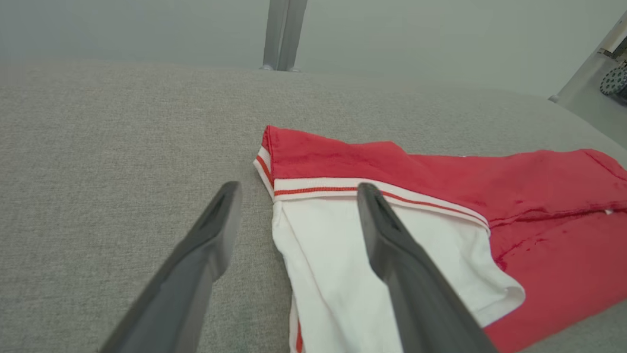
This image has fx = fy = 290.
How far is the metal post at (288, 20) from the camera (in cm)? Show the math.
Physical size ≈ 7.8 cm
Edge pixels: (267, 18), (302, 22)
Apparent size = √((302 - 267)² + (22 - 18)²) = 35 px
Distance = focal length · physical size / apparent size = 290 · 7.8 / 35 = 64.6 cm
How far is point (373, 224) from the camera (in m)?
0.086
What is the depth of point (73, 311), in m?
0.149
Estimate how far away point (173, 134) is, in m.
0.252
